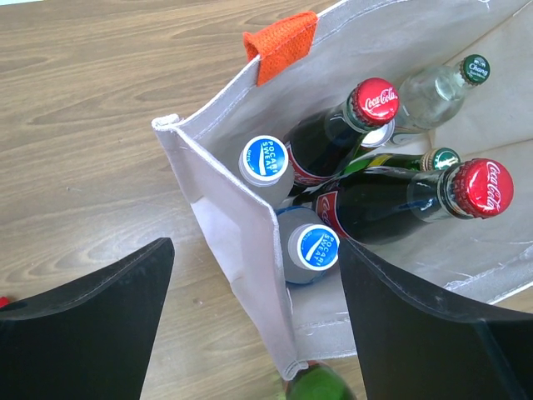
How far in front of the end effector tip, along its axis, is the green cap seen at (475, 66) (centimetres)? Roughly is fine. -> I'd say 20 cm.
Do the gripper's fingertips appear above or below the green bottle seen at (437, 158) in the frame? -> The gripper's fingertips appear below the green bottle seen at (437, 158) in the frame.
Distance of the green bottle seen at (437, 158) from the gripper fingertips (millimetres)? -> The fingertips are 181 mm from the green bottle seen at (437, 158).
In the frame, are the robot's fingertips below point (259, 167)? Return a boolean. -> True.
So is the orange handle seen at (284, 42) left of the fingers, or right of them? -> Right!
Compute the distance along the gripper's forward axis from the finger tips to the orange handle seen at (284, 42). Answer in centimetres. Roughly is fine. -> About 9 cm along the axis.
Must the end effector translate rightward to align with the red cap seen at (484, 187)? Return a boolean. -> true
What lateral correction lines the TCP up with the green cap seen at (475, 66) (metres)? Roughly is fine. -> 0.19 m to the right or so.
